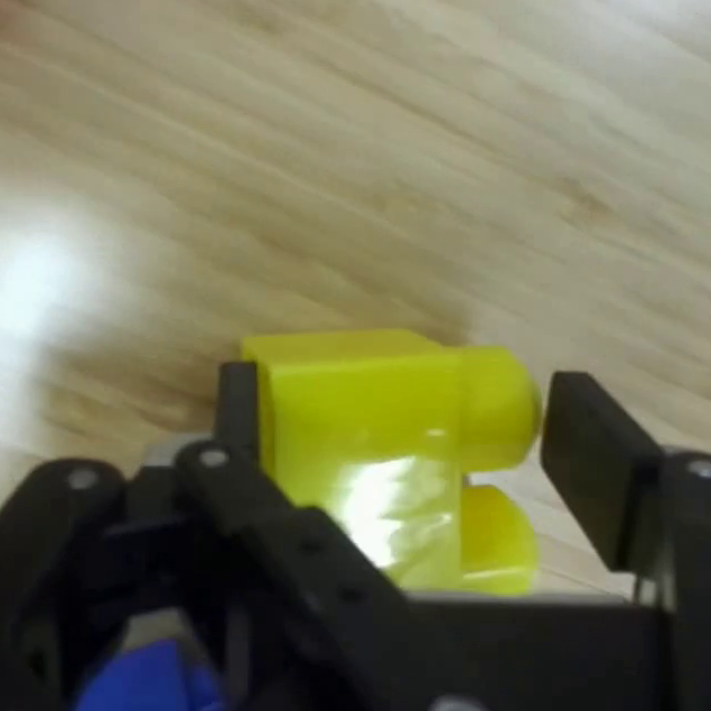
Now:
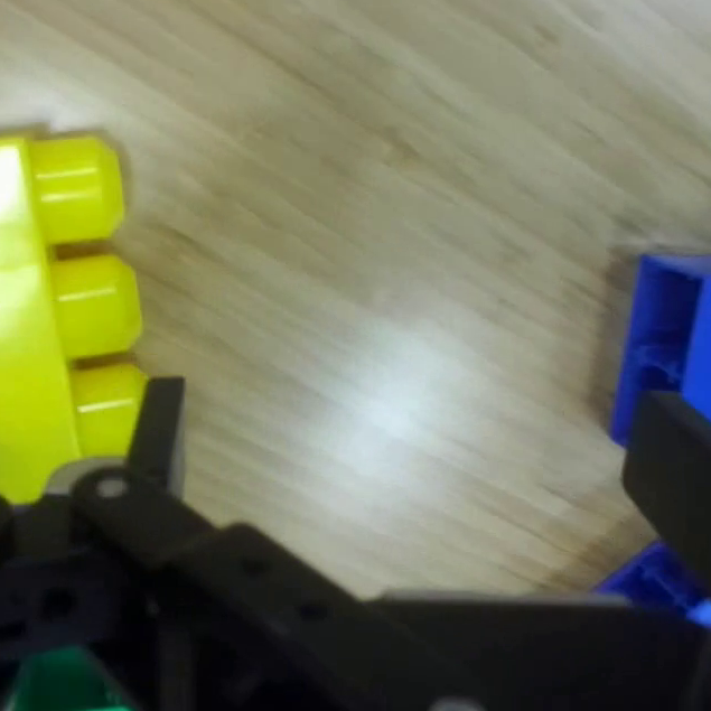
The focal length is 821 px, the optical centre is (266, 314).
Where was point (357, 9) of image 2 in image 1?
[515, 39]
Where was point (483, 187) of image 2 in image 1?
[687, 237]
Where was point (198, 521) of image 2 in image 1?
on the gripper
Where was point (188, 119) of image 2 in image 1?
[324, 198]
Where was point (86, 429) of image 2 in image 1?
hidden
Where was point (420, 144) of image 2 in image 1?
[607, 194]
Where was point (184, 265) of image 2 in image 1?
hidden
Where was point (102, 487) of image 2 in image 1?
on the gripper
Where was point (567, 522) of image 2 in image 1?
out of view
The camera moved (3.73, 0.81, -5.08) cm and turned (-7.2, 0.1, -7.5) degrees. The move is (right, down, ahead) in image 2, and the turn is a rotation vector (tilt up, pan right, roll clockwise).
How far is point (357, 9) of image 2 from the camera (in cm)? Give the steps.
Match in image 1: (515, 39)
Lens distortion: small
Without the rotation = (515, 39) rotated by (7.2, -0.1, 7.5) degrees = (568, -43)
Disparity in x = 568 - 357 = 211 px
Pixels from centre = 568 - 266 = 302 px
Depth = (focal length * move right - pixels from centre * move ahead) / disparity = (821 * 3.73 - 302 * (-5.08)) / 211 = (3062.33 - (-1534.16)) / 211 = 4596.49 / 211 = 21.8 cm
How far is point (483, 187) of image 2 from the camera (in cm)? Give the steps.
Match in image 1: (687, 237)
Lens distortion: small
Without the rotation = (687, 237) rotated by (7.2, -0.1, 7.5) degrees = (705, 189)
Disparity in x = 705 - 483 = 222 px
Pixels from centre = 705 - 266 = 439 px
Depth = (focal length * move right - pixels from centre * move ahead) / disparity = (821 * 3.73 - 439 * (-5.08)) / 222 = (3062.33 - (-2230.12)) / 222 = 5292.45 / 222 = 23.8 cm
